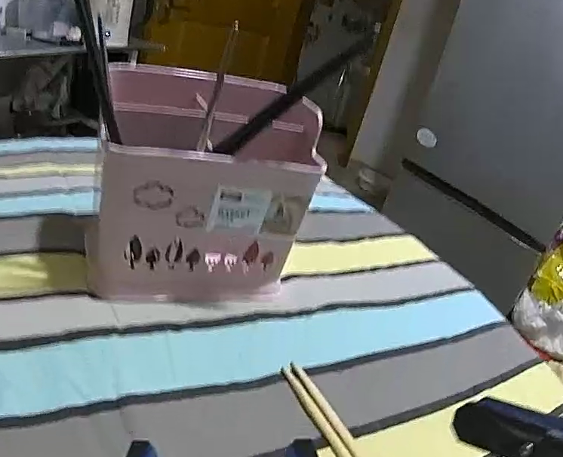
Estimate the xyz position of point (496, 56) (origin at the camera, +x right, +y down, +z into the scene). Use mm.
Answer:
(576, -483, 1092)

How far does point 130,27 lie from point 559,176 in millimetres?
1298

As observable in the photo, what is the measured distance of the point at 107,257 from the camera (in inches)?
11.34

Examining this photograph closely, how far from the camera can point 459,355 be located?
349 millimetres

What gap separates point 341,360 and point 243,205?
12.2 cm

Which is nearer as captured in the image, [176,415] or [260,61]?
[176,415]

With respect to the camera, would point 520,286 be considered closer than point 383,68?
Yes

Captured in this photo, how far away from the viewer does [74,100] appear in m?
1.666

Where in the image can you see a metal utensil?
[219,81]

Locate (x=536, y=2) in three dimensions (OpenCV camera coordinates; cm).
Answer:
(67.5, -62.9, 98.4)

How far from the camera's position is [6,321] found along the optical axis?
0.242m

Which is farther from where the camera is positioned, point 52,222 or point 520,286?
point 520,286

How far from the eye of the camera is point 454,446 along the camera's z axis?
0.264 metres

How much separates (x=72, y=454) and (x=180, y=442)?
5.5cm

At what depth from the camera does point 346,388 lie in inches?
11.07

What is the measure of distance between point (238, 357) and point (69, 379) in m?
0.105

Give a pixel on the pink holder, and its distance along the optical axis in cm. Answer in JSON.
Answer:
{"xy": [203, 209], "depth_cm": 29.3}

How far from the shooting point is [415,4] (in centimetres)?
279.1

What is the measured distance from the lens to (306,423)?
0.246 metres
